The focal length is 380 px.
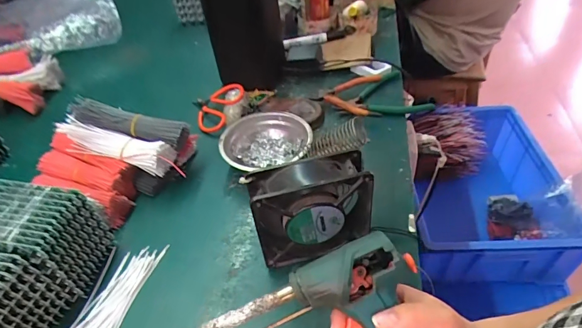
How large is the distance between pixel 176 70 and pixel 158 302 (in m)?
0.623

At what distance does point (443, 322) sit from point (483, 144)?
904mm

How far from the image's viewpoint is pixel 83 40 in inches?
35.59

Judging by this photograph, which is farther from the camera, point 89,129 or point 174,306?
point 89,129

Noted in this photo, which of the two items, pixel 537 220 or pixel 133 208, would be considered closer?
pixel 133 208

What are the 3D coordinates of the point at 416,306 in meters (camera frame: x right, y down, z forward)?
(0.095, 0.108, 0.289)

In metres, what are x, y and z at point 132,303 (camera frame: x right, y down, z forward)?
(-0.171, 0.151, 0.412)

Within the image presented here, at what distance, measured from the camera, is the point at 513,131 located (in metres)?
1.064

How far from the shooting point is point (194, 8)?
38.59 inches

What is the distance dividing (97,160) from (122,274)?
0.175 meters

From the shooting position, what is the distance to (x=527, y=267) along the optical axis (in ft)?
2.775

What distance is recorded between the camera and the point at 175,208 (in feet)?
1.702

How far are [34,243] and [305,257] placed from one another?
26.8 cm

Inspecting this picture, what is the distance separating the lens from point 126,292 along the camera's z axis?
42.1cm

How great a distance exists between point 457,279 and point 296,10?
728mm

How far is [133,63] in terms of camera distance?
931 mm

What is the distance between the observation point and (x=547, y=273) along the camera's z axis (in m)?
0.860

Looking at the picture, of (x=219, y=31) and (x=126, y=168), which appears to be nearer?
(x=126, y=168)

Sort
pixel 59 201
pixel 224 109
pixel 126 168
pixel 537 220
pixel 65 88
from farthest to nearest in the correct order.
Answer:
pixel 537 220, pixel 65 88, pixel 224 109, pixel 126 168, pixel 59 201

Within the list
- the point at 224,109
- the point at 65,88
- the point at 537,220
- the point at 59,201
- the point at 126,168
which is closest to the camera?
the point at 59,201

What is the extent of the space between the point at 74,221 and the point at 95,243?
0.154 feet

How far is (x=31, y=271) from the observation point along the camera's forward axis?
0.360m

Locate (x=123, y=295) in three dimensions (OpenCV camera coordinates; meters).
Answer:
(-0.185, 0.144, 0.419)
